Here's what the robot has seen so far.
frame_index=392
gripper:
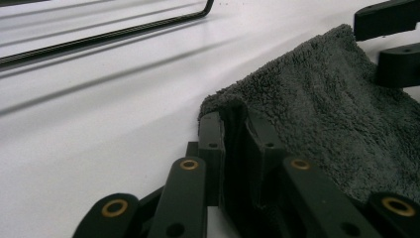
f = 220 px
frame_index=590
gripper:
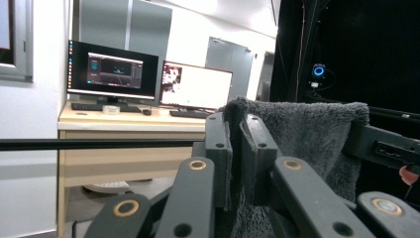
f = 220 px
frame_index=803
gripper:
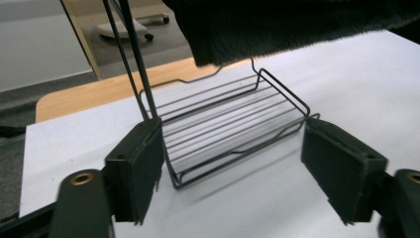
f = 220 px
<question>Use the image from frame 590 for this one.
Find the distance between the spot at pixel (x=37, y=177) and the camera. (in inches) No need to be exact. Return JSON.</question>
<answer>{"result_in": 44}</answer>
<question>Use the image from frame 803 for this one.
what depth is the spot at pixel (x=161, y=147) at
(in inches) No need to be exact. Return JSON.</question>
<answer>{"result_in": 4}</answer>
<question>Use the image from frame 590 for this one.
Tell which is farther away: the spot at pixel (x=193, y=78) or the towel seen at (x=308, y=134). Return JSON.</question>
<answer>{"result": "spot at pixel (x=193, y=78)"}</answer>
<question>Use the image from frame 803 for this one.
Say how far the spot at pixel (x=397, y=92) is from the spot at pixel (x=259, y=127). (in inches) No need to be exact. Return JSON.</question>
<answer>{"result_in": 11}</answer>
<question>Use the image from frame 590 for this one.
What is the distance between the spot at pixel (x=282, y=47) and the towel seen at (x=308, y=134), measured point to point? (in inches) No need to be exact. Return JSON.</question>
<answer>{"result_in": 53}</answer>
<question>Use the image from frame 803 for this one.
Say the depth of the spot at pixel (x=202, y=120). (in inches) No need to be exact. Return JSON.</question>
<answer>{"result_in": 13}</answer>
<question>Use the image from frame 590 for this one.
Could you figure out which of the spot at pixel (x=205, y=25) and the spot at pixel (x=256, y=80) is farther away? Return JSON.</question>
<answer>{"result": "spot at pixel (x=256, y=80)"}</answer>
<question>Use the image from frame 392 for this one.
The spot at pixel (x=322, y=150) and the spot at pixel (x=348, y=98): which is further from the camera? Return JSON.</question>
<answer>{"result": "spot at pixel (x=348, y=98)"}</answer>
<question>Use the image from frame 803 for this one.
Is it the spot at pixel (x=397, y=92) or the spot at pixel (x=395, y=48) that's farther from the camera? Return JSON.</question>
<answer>{"result": "spot at pixel (x=395, y=48)"}</answer>
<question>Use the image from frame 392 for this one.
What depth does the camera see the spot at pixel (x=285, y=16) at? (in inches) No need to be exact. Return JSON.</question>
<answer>{"result_in": 7}</answer>
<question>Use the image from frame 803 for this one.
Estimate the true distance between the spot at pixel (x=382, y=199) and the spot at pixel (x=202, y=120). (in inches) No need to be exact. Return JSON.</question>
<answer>{"result_in": 10}</answer>
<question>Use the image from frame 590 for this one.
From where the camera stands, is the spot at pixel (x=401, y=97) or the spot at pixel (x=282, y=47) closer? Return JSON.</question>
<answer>{"result": "spot at pixel (x=401, y=97)"}</answer>
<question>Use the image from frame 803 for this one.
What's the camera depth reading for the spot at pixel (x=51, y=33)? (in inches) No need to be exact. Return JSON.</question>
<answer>{"result_in": 42}</answer>
